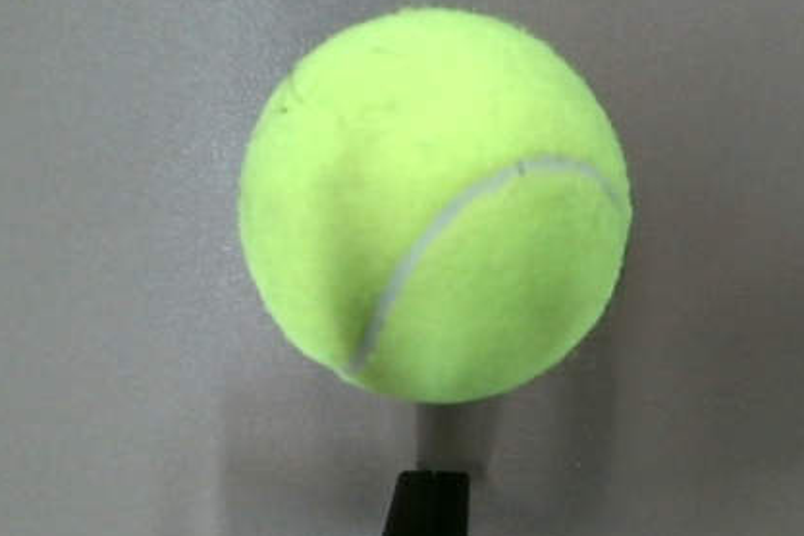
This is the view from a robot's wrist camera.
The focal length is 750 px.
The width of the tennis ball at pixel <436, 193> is 6 cm.
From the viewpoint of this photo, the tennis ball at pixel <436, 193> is 10 cm away.
